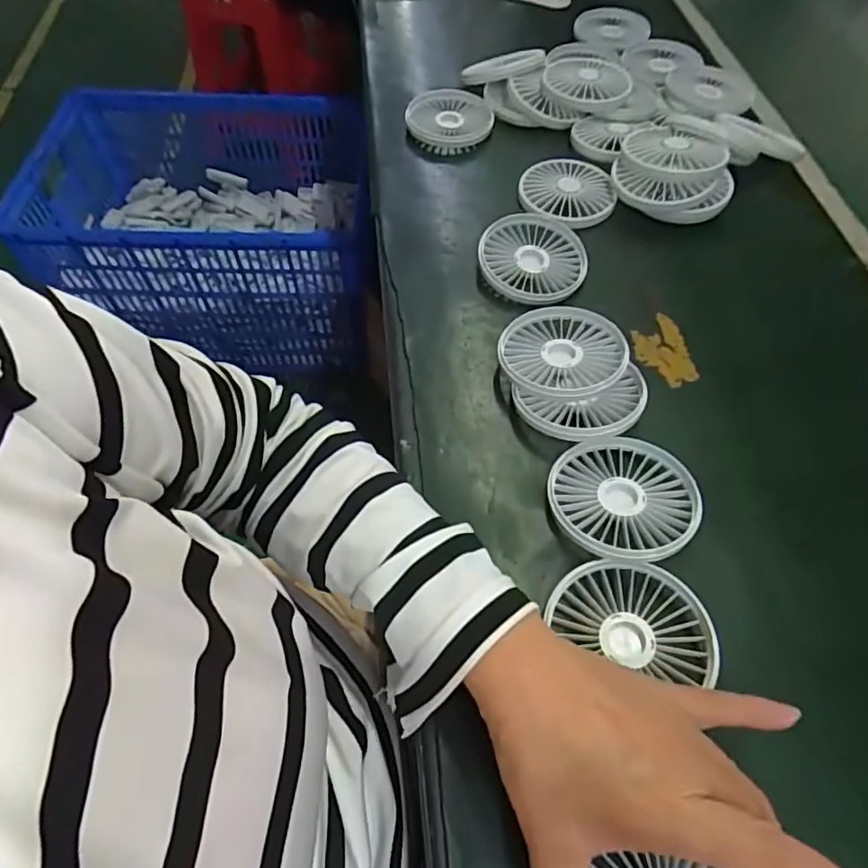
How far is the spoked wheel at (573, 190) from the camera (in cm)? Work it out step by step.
Endpoints: (518, 195), (616, 195)
True span ≈ 9.0 cm
Span in pixels = 616 − 518 = 98 px
Focal length ≈ 550 px
Distance = focal length × true span ÷ span in pixels = 550 × 9.0 ÷ 98 = 50.5 cm
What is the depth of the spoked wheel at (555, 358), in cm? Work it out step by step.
Endpoints: (496, 352), (629, 352)
True span ≈ 9.5 cm
Span in pixels = 629 − 496 = 133 px
Distance = focal length × true span ÷ span in pixels = 550 × 9.5 ÷ 133 = 39.3 cm
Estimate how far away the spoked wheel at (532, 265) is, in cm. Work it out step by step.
Endpoints: (477, 259), (588, 259)
True span ≈ 9.1 cm
Span in pixels = 588 − 477 = 111 px
Distance = focal length × true span ÷ span in pixels = 550 × 9.1 ÷ 111 = 45.1 cm
